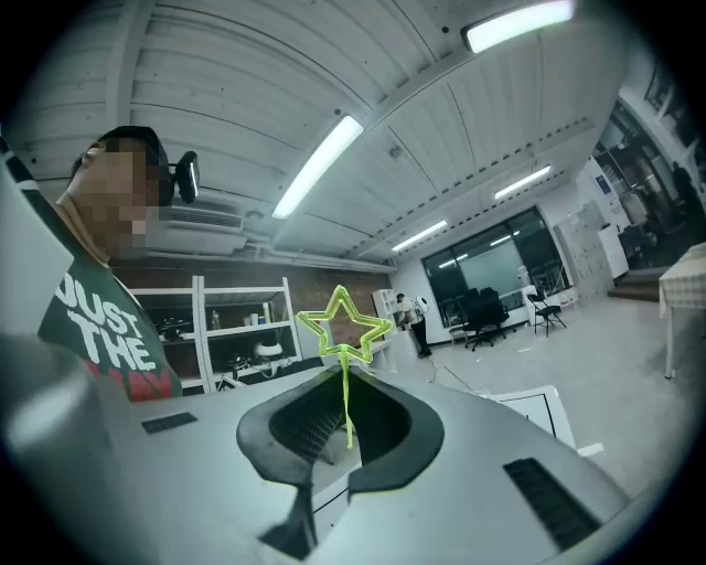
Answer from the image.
What's the as-the-crow-flies distance from the surface at (x=478, y=249) to the star seen at (x=342, y=323)?
A) 9.55 m
B) 4.10 m
C) 6.26 m
D) 14.59 m
B
How far is the surface at (x=380, y=299) away from the surface at (x=444, y=273)?
A) 1.02 m
B) 2.14 m
B
Quick one: the star seen at (x=342, y=323) nearer the lens than the surface at (x=490, y=172)?
A) No
B) Yes
A
Which is at less depth: the surface at (x=279, y=317) or the surface at (x=380, y=299)?
A) the surface at (x=279, y=317)
B) the surface at (x=380, y=299)
A
If I drew a straight line from the surface at (x=280, y=168) to the surface at (x=490, y=172), how long would it be?
A) 6.04 m
B) 3.06 m
B
